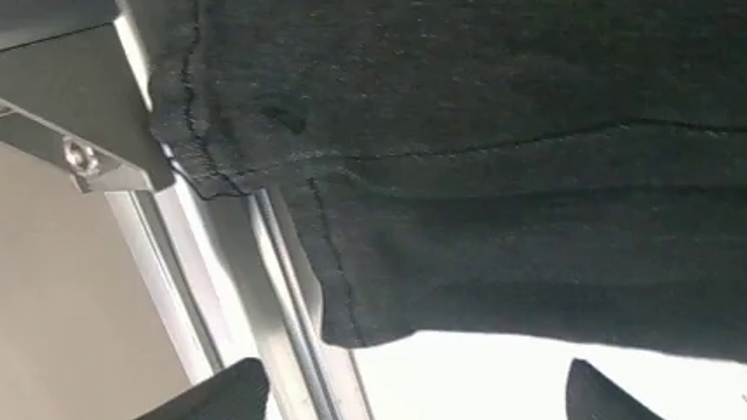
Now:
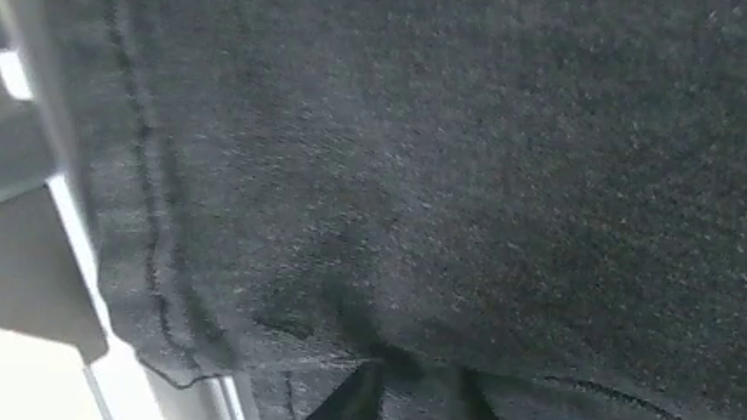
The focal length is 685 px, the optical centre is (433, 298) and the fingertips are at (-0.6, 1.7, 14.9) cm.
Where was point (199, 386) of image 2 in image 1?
[239, 206]
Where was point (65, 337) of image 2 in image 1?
[136, 160]
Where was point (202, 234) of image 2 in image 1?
[229, 39]
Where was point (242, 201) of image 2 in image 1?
[262, 9]
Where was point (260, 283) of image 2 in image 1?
[269, 79]
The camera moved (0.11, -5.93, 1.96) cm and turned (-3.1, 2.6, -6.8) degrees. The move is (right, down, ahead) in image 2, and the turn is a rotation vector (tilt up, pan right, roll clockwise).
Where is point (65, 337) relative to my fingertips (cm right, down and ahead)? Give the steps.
Same point in image 1: (136, 160)
Lens distortion: small
With the camera's turn undone = (136, 160) rotated by (3.1, -2.6, 6.8) degrees = (115, 80)
Disparity in y = 80 - 337 = -257 px
Pixels from centre = 80 - 298 = -218 px
Depth = (focal length * move down - pixels from centre * move ahead) / disparity = (685 * (-5.93) - (-218) * 1.96) / (-257) = (-4062.05 - (-427.28)) / (-257) = -3634.77 / (-257) = 14.1 cm
Right of the camera = (x - centre x) * depth / focal length = (65 - 433) * 14.1 / 685 = -7.6 cm
Down from the camera = (y - centre y) * depth / focal length = (337 - 298) * 14.1 / 685 = 0.8 cm
From the fingertips = (right, down, depth) - fingertips = (-7.6, 0.8, 14.1) - (-0.6, 1.7, 14.9) = (-7.0, -0.9, -0.8) cm
Between the fingers? no
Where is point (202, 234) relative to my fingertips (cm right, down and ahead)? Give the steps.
Same point in image 1: (229, 39)
Lens distortion: small
With the camera's turn undone = (229, 39) rotated by (3.1, -2.6, 6.8) degrees = (225, -34)
Disparity in y = -34 - 234 = -268 px
Pixels from centre = -34 - 298 = -332 px
Depth = (focal length * move down - pixels from centre * move ahead) / disparity = (685 * (-5.93) - (-332) * 1.96) / (-268) = (-4062.05 - (-650.72)) / (-268) = -3411.33 / (-268) = 12.7 cm
Right of the camera = (x - centre x) * depth / focal length = (202 - 433) * 12.7 / 685 = -4.3 cm
Down from the camera = (y - centre y) * depth / focal length = (234 - 298) * 12.7 / 685 = -1.2 cm
From the fingertips = (right, down, depth) - fingertips = (-4.3, -1.2, 12.7) - (-0.6, 1.7, 14.9) = (-3.7, -2.9, -2.2) cm
Between the fingers? no
